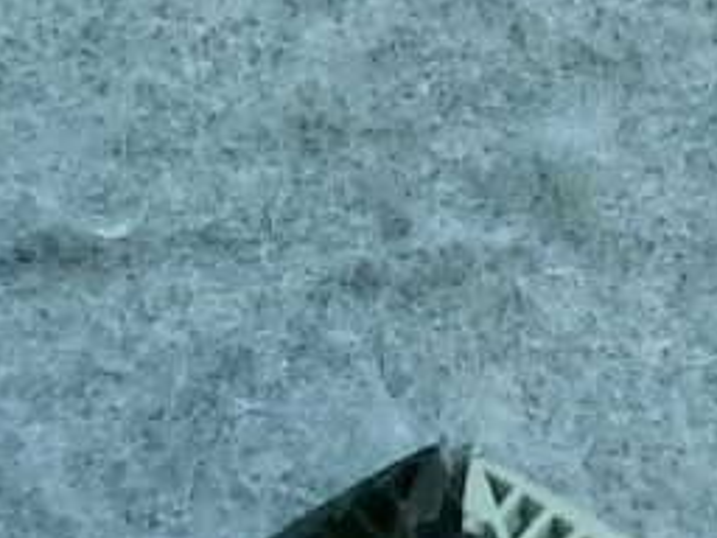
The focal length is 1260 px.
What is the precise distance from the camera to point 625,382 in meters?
0.13

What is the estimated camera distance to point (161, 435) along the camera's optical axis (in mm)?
136

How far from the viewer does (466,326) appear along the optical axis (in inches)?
5.24

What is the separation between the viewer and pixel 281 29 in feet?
0.45

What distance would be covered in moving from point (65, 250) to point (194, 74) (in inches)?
0.91

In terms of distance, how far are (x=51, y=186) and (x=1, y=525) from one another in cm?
3.6

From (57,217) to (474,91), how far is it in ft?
0.15

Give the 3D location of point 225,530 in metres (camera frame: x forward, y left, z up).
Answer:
(0.135, 0.014, -0.028)

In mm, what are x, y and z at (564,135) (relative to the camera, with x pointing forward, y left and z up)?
(133, -22, 14)

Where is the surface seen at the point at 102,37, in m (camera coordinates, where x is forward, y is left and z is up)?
(0.141, 0.027, 0.025)

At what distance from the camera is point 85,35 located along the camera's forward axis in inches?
5.54

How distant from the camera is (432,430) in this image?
13.3 cm

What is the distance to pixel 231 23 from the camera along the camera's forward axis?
13.9 cm

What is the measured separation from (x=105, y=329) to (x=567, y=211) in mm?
50

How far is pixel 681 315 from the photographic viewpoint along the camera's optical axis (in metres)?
0.13

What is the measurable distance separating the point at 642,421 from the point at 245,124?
5.3cm

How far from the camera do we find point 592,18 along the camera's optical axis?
0.440 ft
